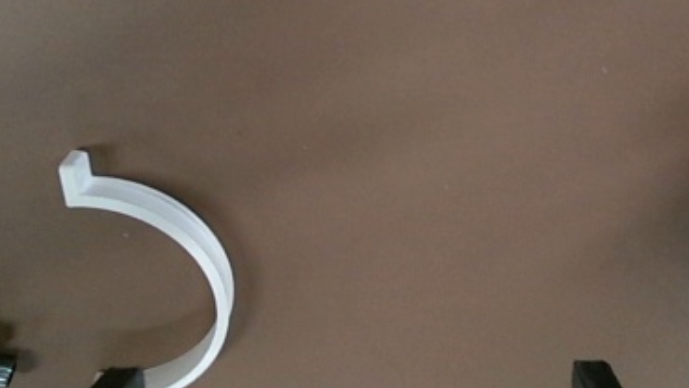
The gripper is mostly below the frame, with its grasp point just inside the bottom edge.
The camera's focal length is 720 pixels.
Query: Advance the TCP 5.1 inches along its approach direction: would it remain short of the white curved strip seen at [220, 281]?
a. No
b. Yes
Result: b
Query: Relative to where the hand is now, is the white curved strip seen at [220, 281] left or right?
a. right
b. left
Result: b
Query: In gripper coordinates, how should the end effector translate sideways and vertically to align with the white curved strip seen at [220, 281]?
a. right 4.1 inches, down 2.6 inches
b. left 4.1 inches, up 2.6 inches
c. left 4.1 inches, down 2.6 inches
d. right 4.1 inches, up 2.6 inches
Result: c
